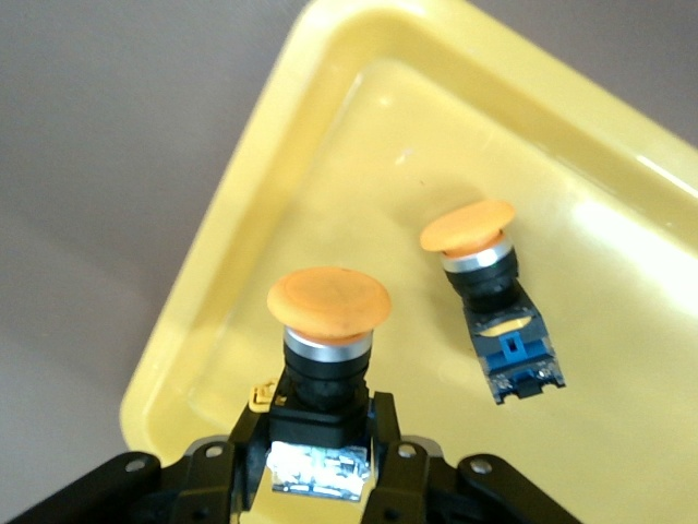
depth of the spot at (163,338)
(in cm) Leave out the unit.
19.9

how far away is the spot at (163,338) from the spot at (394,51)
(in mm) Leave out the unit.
163

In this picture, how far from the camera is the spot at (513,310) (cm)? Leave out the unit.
16.5

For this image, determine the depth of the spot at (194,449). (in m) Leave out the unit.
0.118

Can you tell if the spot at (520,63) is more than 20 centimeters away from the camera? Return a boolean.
False

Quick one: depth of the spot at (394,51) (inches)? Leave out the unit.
6.5

